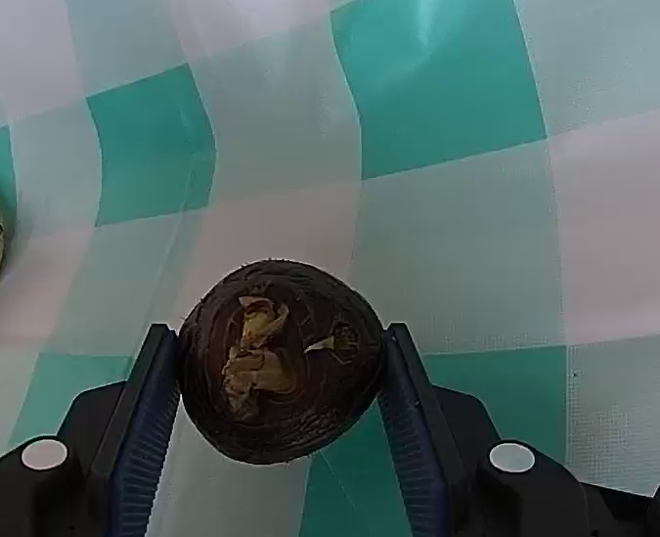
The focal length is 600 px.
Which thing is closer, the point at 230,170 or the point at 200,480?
the point at 200,480

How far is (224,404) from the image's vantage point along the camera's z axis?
4.23 inches

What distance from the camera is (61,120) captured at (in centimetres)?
23.4

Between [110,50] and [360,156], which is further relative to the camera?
[110,50]

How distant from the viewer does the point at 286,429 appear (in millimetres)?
108

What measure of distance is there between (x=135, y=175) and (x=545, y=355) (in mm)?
167

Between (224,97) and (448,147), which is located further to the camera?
(224,97)

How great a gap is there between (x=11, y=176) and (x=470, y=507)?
0.836 feet

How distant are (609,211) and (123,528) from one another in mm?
123

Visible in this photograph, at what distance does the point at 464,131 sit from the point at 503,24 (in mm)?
33

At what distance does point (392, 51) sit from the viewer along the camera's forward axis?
0.172m

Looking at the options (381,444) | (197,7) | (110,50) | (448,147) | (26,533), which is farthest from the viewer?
(110,50)

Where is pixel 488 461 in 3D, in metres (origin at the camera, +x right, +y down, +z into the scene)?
(0.023, 0.028, 0.080)

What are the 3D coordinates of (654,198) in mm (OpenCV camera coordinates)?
(78, -15, 129)

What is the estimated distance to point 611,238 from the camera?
132 millimetres

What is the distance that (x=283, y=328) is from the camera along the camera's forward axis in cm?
11.0

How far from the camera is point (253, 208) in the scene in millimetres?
192

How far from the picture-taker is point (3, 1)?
0.726 feet

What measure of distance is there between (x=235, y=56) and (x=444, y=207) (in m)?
0.091

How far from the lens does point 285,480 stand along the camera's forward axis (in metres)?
0.136

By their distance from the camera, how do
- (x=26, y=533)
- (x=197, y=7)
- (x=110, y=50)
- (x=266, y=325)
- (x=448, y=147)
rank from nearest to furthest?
(x=26, y=533) → (x=266, y=325) → (x=448, y=147) → (x=197, y=7) → (x=110, y=50)

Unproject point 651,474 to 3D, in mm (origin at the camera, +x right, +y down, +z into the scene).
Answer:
(64, 42, 103)

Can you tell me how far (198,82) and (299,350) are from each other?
0.430ft
